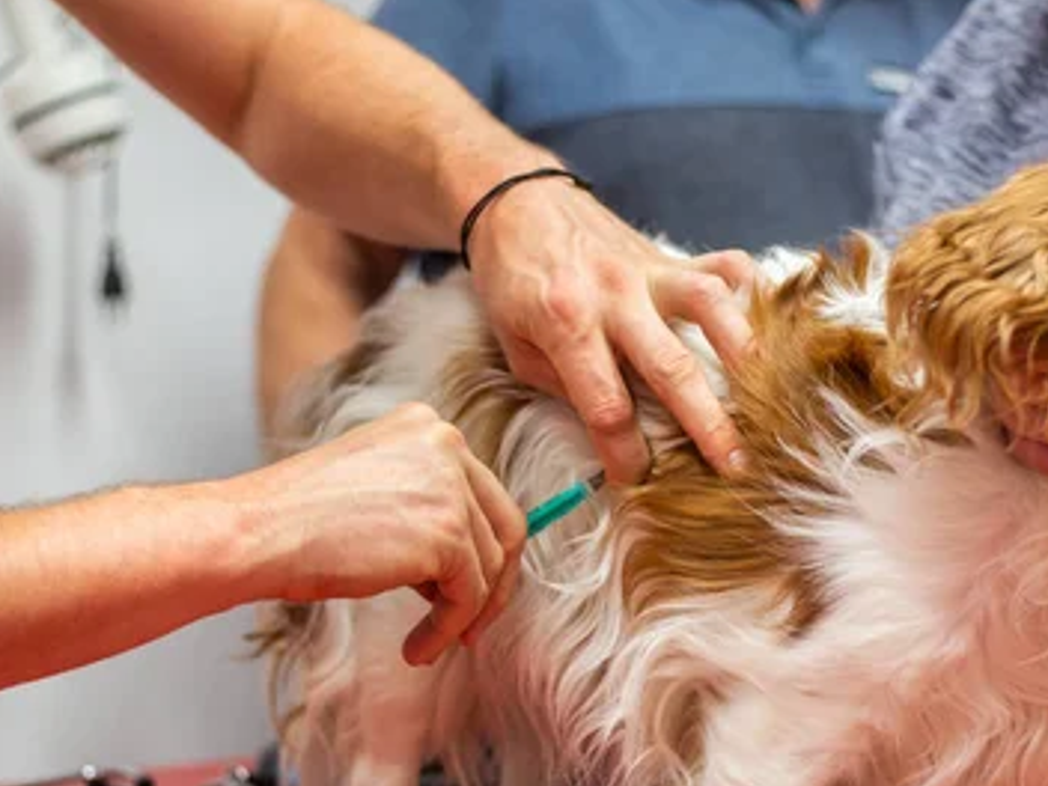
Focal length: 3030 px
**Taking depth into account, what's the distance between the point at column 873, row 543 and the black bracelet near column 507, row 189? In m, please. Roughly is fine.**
0.3 meters

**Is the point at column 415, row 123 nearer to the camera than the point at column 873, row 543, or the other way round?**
the point at column 873, row 543

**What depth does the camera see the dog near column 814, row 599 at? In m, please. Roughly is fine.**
1.3 meters

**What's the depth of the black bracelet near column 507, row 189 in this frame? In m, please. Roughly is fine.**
1.5 meters

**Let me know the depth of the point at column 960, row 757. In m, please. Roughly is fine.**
1.4 meters

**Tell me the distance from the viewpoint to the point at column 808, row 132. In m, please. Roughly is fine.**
1.9 meters

